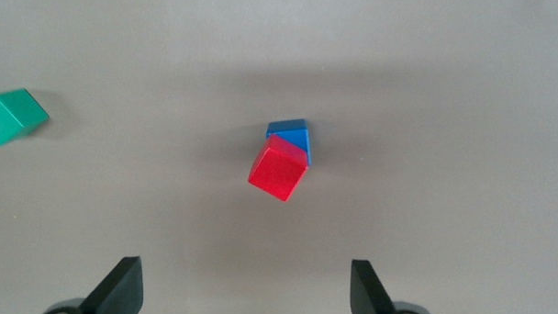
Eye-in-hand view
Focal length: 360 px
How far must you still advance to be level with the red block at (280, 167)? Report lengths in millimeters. 225 mm.
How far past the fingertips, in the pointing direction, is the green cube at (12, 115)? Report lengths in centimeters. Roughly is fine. 28 cm.
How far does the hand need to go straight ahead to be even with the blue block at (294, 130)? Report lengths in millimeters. 265 mm.
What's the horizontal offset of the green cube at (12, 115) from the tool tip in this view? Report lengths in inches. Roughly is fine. Left by 12 in.
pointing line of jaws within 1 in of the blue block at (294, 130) No.
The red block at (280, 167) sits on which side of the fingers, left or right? Right.
